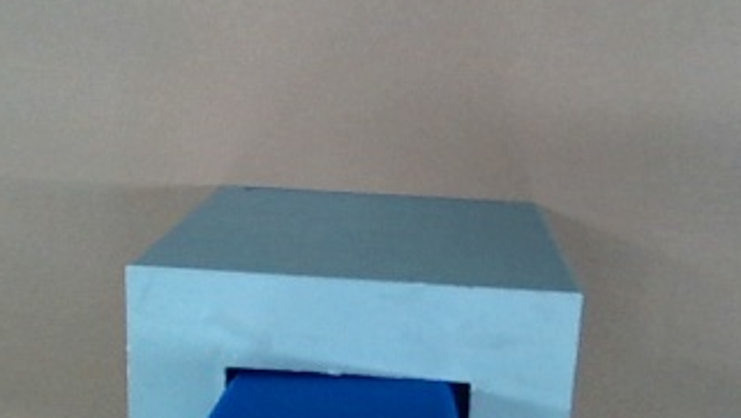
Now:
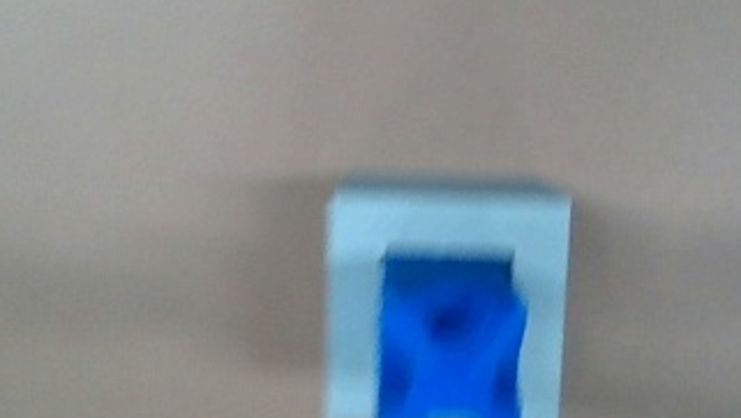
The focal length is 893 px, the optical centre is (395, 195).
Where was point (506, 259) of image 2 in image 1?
[461, 383]
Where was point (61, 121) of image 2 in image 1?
out of view
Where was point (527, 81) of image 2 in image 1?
[521, 42]
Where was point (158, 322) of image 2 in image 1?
out of view
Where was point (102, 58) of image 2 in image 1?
out of view
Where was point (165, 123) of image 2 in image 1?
out of view
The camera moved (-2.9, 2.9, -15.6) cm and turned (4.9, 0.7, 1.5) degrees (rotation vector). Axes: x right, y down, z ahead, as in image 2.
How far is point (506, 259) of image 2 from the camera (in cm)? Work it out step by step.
Same point in image 1: (461, 383)
Lens distortion: small
With the camera's turn undone = (461, 383) rotated by (-4.9, -0.7, -1.5) degrees = (457, 463)
Disparity in y = 463 − 259 = 204 px
Pixels from centre = 463 − 195 = 268 px
Depth = (focal length × move down − pixels from centre × move ahead) ÷ disparity = (893 × 2.9 − 268 × (-15.6)) ÷ 204 = (2589.7 − (-4180.8)) ÷ 204 = 6770.5 ÷ 204 = 33.2 cm
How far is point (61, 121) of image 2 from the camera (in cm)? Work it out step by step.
Same point in image 1: out of view, so can't triangulate
Depth ≈ 40.2 cm
